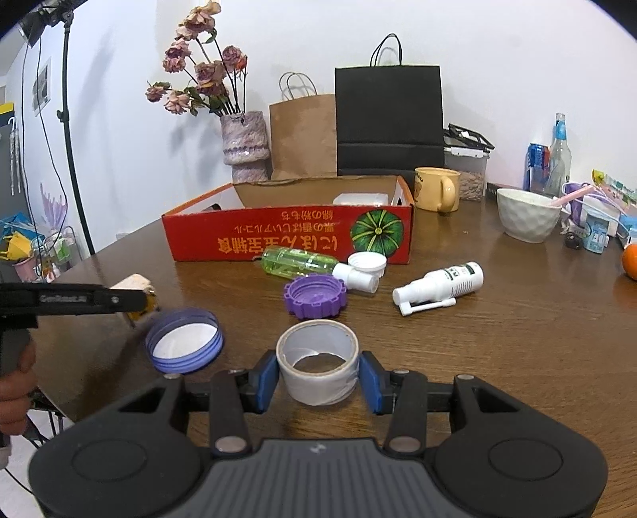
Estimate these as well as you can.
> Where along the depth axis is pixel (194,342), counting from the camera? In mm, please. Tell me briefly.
The distance from the camera to pixel (194,342) is 222 mm.
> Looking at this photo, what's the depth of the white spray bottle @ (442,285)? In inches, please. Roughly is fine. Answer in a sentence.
Seen from the camera, the white spray bottle @ (442,285) lies at a depth of 10 in.
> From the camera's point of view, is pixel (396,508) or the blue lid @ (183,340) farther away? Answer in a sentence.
When the blue lid @ (183,340) and pixel (396,508) are compared by camera distance, the farther is the blue lid @ (183,340).
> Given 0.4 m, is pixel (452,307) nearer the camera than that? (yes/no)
Yes
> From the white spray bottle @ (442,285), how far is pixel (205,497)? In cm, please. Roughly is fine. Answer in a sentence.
The direct distance between the white spray bottle @ (442,285) and pixel (205,497) works out to 24 cm.
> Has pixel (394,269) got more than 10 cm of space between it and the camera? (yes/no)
Yes
